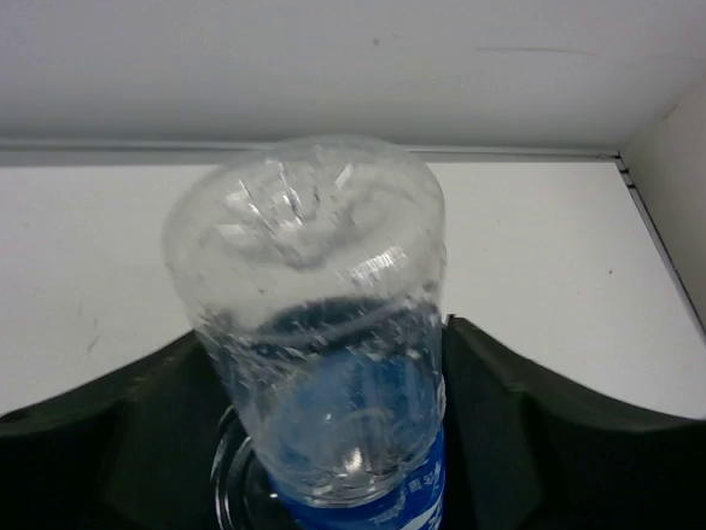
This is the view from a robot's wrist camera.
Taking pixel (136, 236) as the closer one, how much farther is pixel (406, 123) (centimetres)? 14.6 centimetres
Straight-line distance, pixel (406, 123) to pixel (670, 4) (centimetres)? 34.6 centimetres
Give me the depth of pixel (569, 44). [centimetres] 59.2 centimetres
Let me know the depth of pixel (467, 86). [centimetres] 62.6 centimetres
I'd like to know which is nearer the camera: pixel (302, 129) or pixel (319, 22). Pixel (319, 22)
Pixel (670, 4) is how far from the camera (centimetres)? 56.3 centimetres
